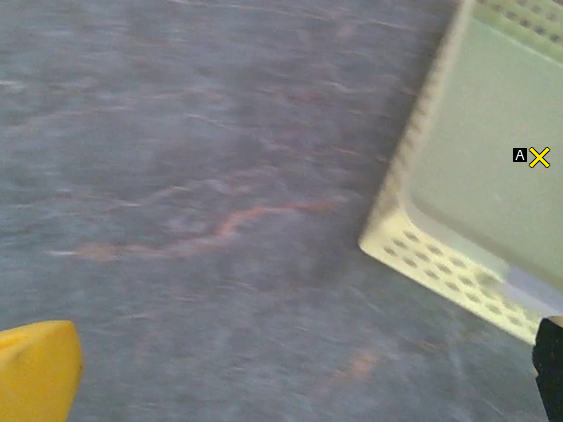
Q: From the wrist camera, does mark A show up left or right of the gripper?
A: right
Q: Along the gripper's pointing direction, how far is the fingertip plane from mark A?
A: about 0.267 metres
